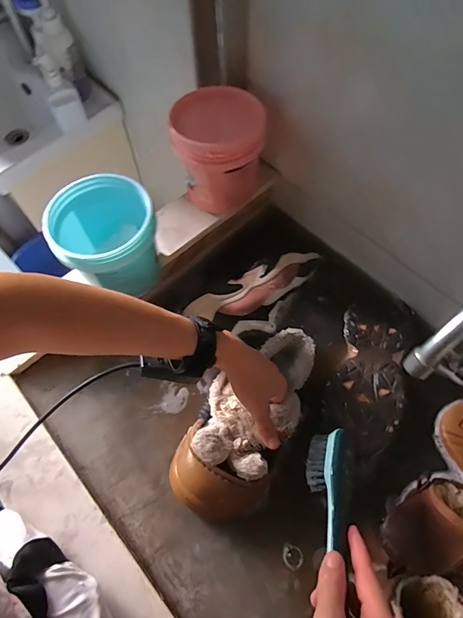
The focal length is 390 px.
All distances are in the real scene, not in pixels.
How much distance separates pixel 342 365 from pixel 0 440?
441 mm

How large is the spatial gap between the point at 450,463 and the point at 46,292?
491mm

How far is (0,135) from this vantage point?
3.487ft

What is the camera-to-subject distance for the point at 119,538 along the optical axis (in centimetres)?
39.0

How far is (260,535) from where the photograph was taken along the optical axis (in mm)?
446

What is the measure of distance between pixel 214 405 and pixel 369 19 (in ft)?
1.507

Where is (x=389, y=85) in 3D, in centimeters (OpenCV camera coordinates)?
(19.0, -26.8, 49.0)

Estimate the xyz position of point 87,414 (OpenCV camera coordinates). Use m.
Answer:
(-0.187, 0.137, 0.490)

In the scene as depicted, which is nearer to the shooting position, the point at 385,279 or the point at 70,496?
the point at 70,496

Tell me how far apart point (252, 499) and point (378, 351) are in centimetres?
26.1

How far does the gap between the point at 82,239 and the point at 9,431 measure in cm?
25.5

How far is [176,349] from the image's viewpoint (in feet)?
1.169

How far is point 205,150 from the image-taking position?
0.480 m

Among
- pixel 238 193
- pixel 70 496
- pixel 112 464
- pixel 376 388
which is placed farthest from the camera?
pixel 238 193

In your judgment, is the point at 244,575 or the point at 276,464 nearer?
the point at 244,575

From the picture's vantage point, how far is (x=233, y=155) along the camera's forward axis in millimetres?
499

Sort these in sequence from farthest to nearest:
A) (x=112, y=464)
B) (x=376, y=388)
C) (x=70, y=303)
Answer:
1. (x=376, y=388)
2. (x=112, y=464)
3. (x=70, y=303)

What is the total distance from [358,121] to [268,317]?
28.4cm

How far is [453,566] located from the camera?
38.3cm

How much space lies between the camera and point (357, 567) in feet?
0.992

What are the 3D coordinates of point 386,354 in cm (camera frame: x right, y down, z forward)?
(21.2, 6.4, 53.7)

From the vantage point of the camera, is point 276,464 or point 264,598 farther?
point 276,464

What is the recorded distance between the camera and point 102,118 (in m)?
0.902
